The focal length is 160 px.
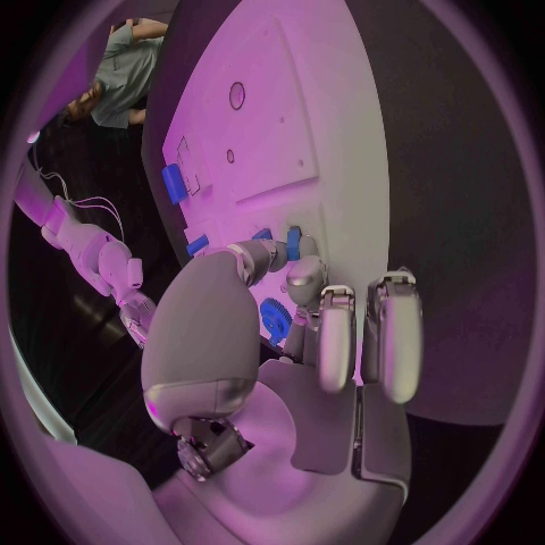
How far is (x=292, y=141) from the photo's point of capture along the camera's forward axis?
100 mm

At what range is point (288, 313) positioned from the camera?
216 mm

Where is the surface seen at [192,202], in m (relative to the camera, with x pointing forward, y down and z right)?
(0.253, -0.105, -0.153)

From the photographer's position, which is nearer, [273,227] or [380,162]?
[380,162]

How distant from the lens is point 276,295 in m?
0.218

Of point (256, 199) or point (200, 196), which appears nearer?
point (256, 199)

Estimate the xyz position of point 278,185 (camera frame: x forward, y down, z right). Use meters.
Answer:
(0.124, -0.060, 0.004)

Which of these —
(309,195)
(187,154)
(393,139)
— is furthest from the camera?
(187,154)

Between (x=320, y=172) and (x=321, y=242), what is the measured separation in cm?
4.6

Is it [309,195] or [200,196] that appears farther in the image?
[200,196]

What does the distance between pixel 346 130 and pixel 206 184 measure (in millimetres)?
179

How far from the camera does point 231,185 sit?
0.528ft

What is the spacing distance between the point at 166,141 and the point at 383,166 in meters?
0.378

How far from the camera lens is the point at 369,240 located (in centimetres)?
10.5

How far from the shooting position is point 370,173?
0.274 ft

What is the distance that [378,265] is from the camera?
0.108 m

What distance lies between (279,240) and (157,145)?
0.397 meters

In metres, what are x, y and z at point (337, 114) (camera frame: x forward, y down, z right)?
(0.076, -0.085, 0.042)

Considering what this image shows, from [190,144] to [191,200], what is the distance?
0.347 feet

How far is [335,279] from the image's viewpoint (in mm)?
140

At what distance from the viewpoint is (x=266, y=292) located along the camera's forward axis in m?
0.230

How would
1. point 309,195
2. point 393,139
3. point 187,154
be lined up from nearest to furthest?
point 393,139 < point 309,195 < point 187,154

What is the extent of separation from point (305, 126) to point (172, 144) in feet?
0.928
